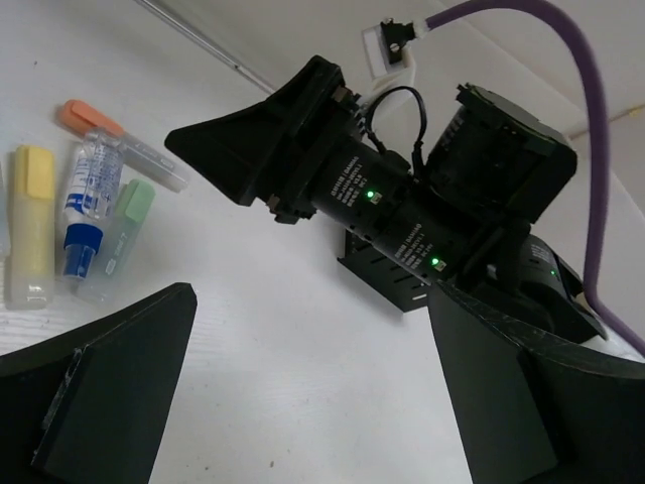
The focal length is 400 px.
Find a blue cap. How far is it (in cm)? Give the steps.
Pixel: (84, 237)
Edges: (74, 276), (87, 224)
Apparent size = sqrt((87 - 74)**2 + (276 - 224)**2) = 54 px
Physical size ~ 3.8 cm
Depth = focal length * physical size / apparent size = 400 * 3.8 / 54 = 28.1 cm
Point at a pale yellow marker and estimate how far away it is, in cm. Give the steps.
Pixel: (32, 214)
Edges: (31, 309), (35, 147)
Apparent size = sqrt((35 - 31)**2 + (309 - 147)**2) = 162 px
Physical size ~ 11.5 cm
Depth = focal length * physical size / apparent size = 400 * 11.5 / 162 = 28.4 cm
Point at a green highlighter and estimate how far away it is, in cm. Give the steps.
Pixel: (137, 196)
Edges: (91, 301), (142, 181)
Apparent size = sqrt((142 - 91)**2 + (301 - 181)**2) = 130 px
Physical size ~ 10.9 cm
Depth = focal length * physical size / apparent size = 400 * 10.9 / 130 = 33.5 cm
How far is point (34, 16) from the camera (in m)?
0.334
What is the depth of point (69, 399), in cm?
7.8
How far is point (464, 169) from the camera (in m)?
0.218
